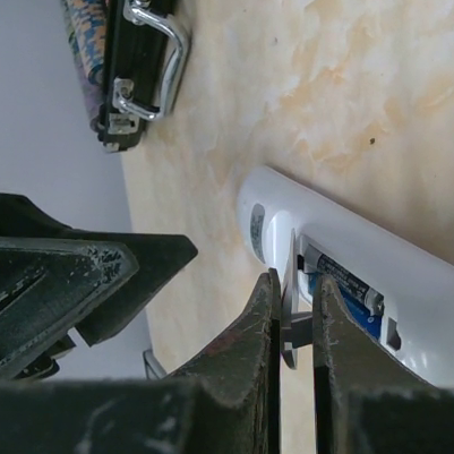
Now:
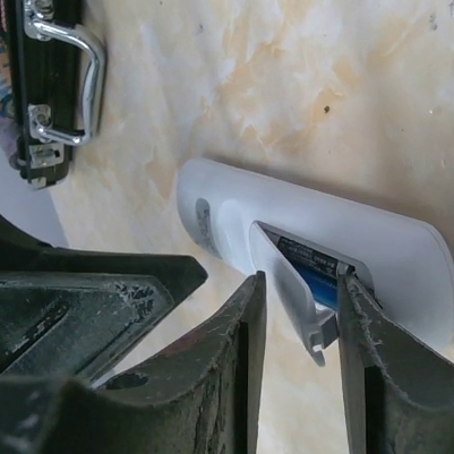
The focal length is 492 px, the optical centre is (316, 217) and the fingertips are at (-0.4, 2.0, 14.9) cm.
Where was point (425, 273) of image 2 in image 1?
[447, 313]
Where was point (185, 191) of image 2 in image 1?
[245, 194]
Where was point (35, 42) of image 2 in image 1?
[130, 24]
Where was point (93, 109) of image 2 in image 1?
[170, 90]
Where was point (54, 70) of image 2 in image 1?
[143, 50]
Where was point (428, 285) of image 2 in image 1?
[448, 326]
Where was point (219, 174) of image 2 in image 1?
[276, 184]
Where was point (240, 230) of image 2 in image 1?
[287, 240]
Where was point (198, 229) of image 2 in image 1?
[250, 231]
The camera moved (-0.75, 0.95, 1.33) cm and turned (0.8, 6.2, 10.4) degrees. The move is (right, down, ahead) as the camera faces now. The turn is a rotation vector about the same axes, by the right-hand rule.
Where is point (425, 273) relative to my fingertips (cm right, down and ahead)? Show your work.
Same point in image 1: (447, 313)
Lens distortion: small
Corrected for the turn = (447, 313) rotated by (-0.8, -6.2, -10.4) degrees = (407, 298)
Disparity in y = 298 - 273 = 25 px
Pixels from centre = 298 - 217 = 81 px
Depth = (focal length * move down - pixels from centre * move ahead) / disparity = (492 * 0.95 - 81 * 1.33) / 25 = (467.4 - 107.73) / 25 = 359.67 / 25 = 14.4 cm
Right of the camera = (x - centre x) * depth / focal length = (425 - 316) * 14.4 / 492 = 3.2 cm
Down from the camera = (y - centre y) * depth / focal length = (273 - 217) * 14.4 / 492 = 1.6 cm
Offset = (right, down, depth) - fingertips = (3.2, 1.6, 14.4) - (-0.4, 2.0, 14.9) = (3.6, -0.4, -0.5) cm
If I closed now, would that point be between the fingertips? maybe
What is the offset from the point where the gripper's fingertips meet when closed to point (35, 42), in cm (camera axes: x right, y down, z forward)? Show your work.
Same point in image 1: (130, 24)
Lens distortion: small
Corrected for the turn = (130, 24) rotated by (-0.8, -6.2, -10.4) degrees = (34, 65)
Disparity in y = 65 - 42 = 23 px
Pixels from centre = 65 - 217 = -152 px
Depth = (focal length * move down - pixels from centre * move ahead) / disparity = (492 * 0.95 - (-152) * 1.33) / 23 = (467.4 - (-202.16)) / 23 = 669.56 / 23 = 29.1 cm
Right of the camera ≈ -16.8 cm
Down from the camera ≈ -10.5 cm
Offset = (right, down, depth) - fingertips = (-16.8, -10.5, 29.1) - (-0.4, 2.0, 14.9) = (-16.4, -12.5, 14.2) cm
If I closed now, would that point be between the fingertips? no
